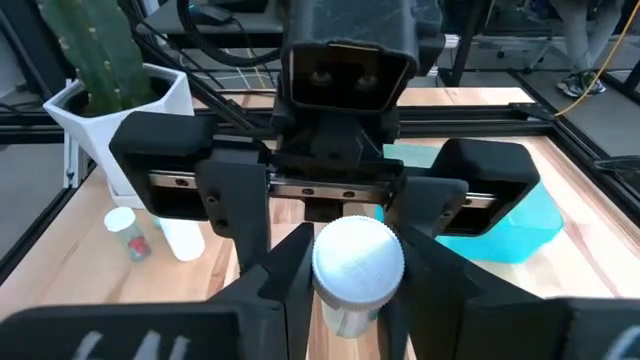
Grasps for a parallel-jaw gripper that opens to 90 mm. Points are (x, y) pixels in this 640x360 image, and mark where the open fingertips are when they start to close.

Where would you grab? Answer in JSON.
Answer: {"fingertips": [[101, 251], [157, 223]]}

